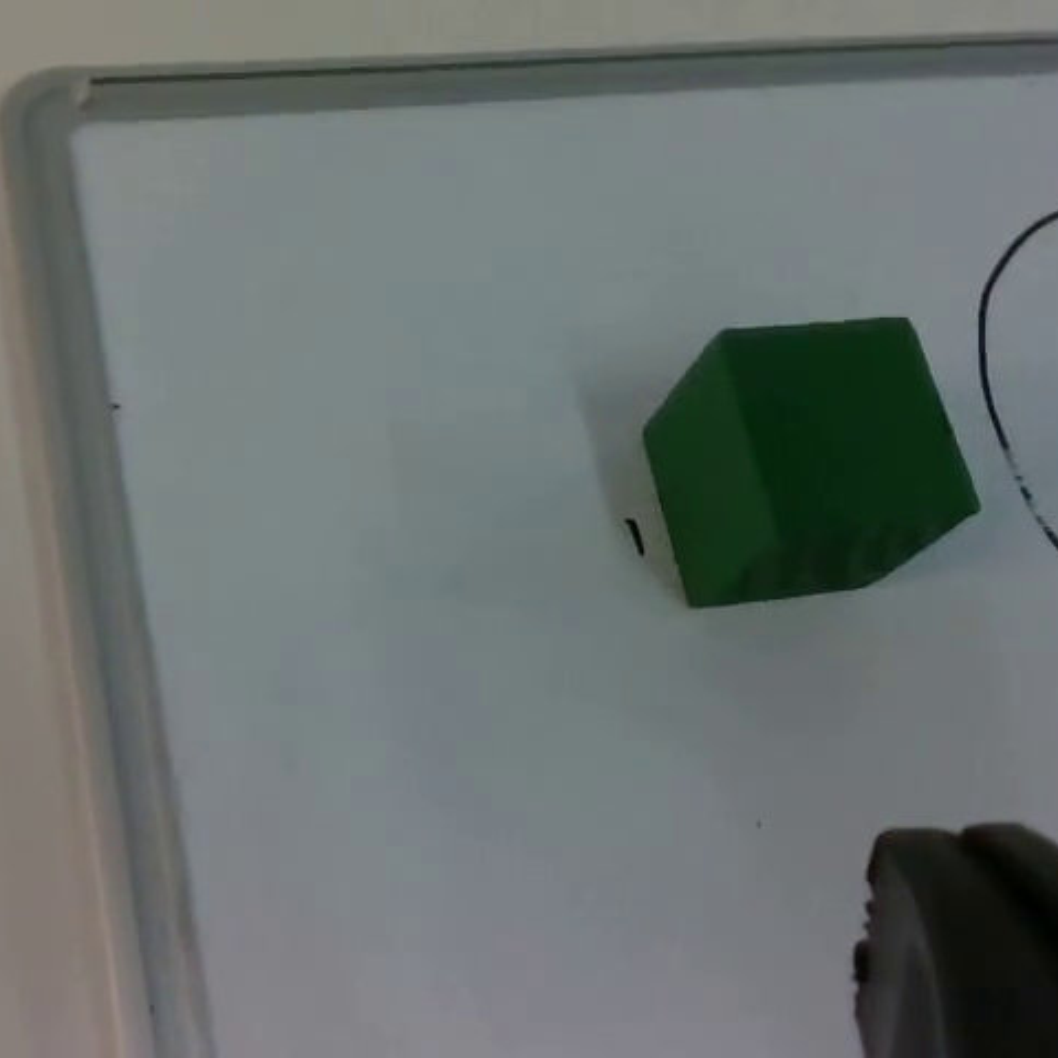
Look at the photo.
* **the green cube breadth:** 6.9 cm
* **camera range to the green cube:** 29.1 cm
